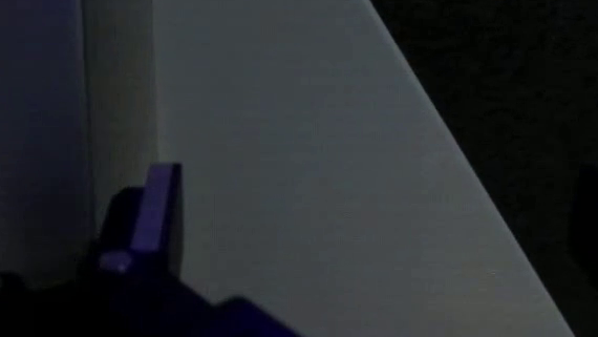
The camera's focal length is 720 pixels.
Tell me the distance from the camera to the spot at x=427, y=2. around 1.373 m
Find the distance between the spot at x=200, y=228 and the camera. around 0.409 m
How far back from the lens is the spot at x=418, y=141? around 0.410 m
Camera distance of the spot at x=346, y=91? around 0.396 m
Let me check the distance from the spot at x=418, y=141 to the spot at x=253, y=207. around 0.100 m
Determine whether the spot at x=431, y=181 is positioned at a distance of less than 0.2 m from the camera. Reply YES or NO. NO
